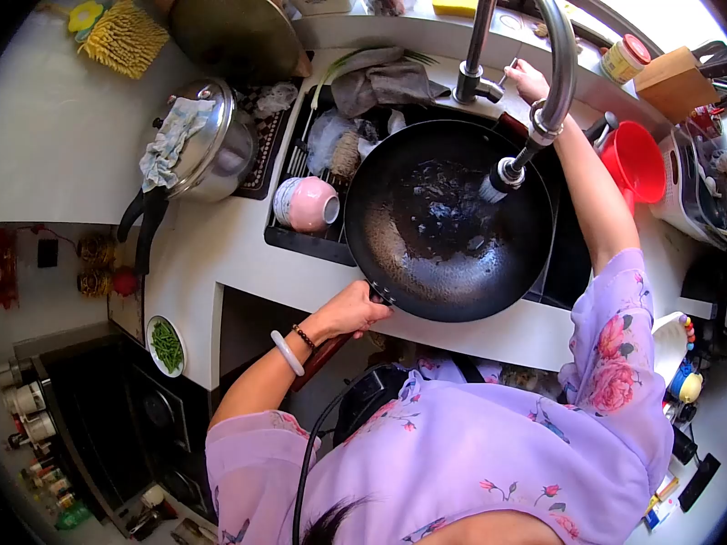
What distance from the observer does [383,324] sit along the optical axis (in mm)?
539

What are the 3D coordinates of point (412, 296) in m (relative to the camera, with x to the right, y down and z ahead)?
(0.084, 0.040, 0.472)

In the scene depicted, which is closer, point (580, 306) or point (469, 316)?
point (580, 306)

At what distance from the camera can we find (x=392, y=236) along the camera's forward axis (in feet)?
1.712

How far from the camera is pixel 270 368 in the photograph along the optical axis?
32.8cm

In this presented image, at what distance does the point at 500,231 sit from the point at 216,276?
0.643 metres

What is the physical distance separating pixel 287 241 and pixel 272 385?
0.309 meters

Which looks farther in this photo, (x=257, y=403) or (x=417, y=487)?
(x=257, y=403)

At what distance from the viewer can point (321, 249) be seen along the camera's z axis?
1.805 feet

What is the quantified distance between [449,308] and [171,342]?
723 millimetres

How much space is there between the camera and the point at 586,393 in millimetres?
185

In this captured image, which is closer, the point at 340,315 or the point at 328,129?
the point at 340,315

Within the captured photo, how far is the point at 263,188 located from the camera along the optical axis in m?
0.571

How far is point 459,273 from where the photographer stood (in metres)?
0.495

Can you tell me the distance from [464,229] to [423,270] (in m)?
0.112

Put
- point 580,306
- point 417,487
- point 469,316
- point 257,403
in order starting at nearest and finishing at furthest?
point 417,487 < point 580,306 < point 257,403 < point 469,316

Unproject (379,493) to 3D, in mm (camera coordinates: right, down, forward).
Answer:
(11, 177, 171)

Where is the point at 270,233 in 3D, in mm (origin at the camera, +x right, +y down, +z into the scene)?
(-200, -85, 573)

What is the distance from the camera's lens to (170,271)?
0.656 meters

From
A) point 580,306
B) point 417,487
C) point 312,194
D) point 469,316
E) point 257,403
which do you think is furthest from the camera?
point 312,194

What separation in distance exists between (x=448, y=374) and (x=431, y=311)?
0.175 metres

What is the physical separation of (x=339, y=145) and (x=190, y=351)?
2.157ft

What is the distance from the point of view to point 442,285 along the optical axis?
0.492m
